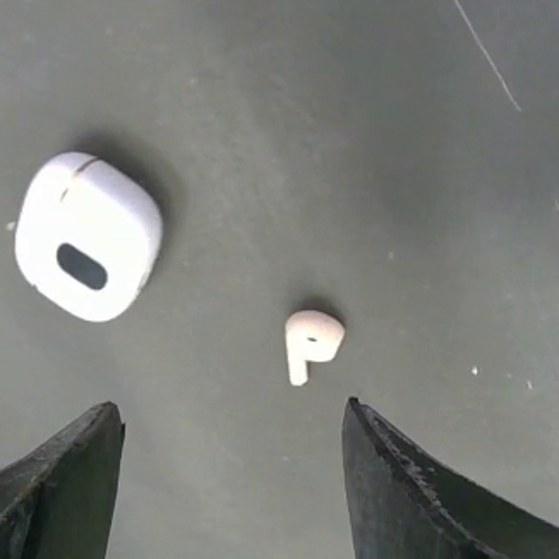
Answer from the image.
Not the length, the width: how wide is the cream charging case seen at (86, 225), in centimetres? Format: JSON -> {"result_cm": 4.5}
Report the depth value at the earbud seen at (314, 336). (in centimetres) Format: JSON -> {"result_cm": 20.3}
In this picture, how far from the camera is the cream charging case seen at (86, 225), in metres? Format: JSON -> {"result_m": 0.202}
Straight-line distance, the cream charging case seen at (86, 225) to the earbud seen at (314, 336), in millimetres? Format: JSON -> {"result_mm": 76}
